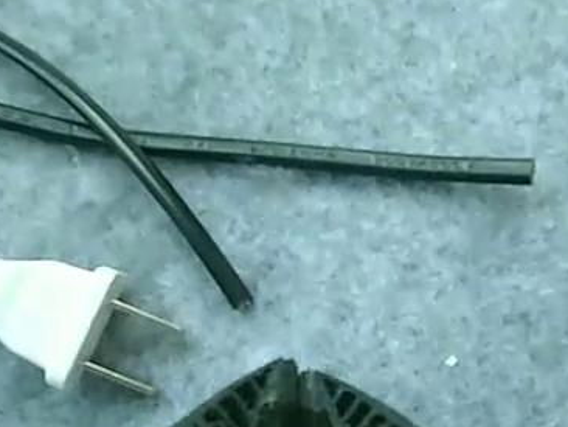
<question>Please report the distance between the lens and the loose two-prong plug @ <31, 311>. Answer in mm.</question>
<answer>About 135 millimeters.</answer>
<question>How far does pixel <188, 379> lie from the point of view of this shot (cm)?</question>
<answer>About 14.1 centimeters.</answer>
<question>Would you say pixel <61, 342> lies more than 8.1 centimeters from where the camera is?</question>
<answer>Yes.</answer>
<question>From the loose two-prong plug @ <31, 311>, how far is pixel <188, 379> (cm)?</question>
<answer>About 3.2 centimeters.</answer>
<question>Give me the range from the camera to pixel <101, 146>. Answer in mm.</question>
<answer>About 153 millimeters.</answer>
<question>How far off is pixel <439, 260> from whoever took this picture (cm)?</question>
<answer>About 13.8 centimeters.</answer>
